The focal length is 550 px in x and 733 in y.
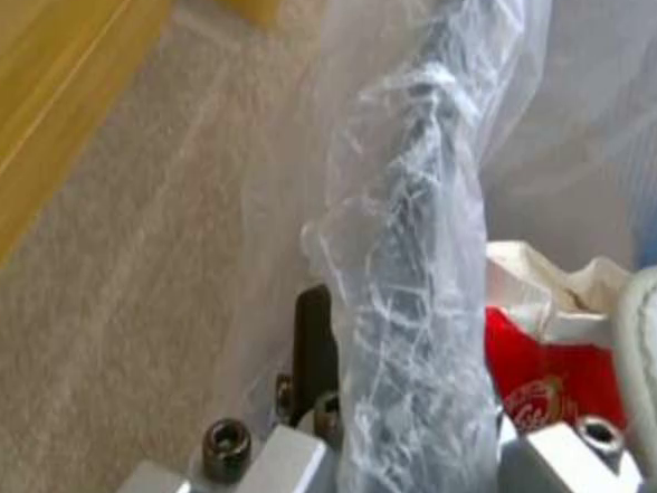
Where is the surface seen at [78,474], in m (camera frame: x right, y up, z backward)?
(-0.218, -0.149, -0.463)

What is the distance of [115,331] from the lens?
20.67 inches

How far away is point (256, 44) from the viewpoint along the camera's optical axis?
2.492ft

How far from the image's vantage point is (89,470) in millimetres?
467

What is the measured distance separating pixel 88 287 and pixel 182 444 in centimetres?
15.2

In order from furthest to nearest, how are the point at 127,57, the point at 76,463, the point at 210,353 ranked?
the point at 127,57 → the point at 210,353 → the point at 76,463

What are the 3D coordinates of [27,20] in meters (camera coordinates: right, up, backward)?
(-0.301, 0.169, -0.545)

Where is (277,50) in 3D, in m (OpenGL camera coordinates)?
(-0.071, 0.203, -0.766)

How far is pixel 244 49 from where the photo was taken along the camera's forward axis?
2.454 ft

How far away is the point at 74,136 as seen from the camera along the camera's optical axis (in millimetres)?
575

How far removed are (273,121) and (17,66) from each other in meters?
0.293

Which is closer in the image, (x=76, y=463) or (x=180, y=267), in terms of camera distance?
(x=76, y=463)

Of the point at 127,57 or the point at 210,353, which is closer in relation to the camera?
the point at 210,353

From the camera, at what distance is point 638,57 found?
0.186 meters

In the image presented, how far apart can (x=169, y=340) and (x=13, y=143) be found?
0.193 metres

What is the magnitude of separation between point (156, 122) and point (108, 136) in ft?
0.189

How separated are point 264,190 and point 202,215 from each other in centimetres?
8.0

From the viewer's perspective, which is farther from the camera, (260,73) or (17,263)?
(260,73)

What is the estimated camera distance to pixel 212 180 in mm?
637

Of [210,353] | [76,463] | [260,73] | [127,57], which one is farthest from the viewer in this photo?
[260,73]

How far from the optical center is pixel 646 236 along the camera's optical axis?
21.1 centimetres

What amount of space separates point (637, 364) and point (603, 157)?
7.0cm

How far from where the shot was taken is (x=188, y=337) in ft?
1.795
